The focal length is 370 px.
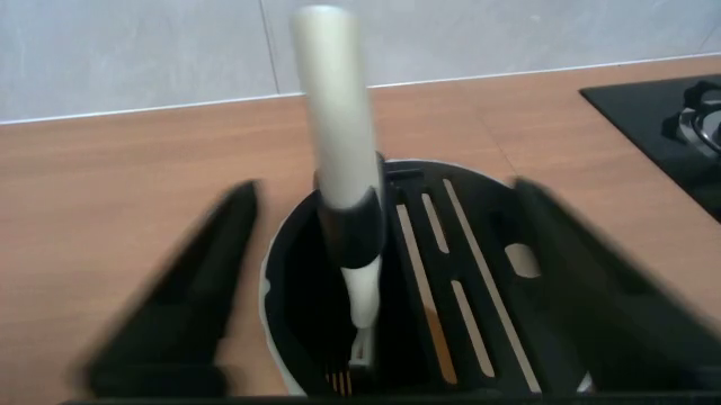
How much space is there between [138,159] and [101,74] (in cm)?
17.6

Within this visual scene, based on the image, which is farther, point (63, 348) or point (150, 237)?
point (150, 237)

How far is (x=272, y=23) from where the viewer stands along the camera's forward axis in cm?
55.3

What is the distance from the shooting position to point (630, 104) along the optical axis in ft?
2.019

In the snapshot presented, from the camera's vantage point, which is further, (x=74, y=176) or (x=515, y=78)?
(x=515, y=78)

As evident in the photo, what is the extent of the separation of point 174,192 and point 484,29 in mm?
545

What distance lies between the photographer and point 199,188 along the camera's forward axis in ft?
1.515

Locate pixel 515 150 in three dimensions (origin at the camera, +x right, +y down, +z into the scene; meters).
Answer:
(0.227, -0.082, 0.529)

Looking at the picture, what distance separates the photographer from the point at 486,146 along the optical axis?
0.534 meters

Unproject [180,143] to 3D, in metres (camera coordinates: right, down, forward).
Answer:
(-0.253, -0.091, 0.523)

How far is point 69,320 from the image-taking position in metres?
0.343

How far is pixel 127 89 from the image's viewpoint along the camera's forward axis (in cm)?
57.7

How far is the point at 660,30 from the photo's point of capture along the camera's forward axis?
665 mm

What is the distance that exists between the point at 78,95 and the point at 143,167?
207 millimetres

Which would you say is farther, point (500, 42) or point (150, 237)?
point (500, 42)

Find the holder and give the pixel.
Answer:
[484,291]

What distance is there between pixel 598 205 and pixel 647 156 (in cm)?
15.6

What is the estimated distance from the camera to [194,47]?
55.9 cm
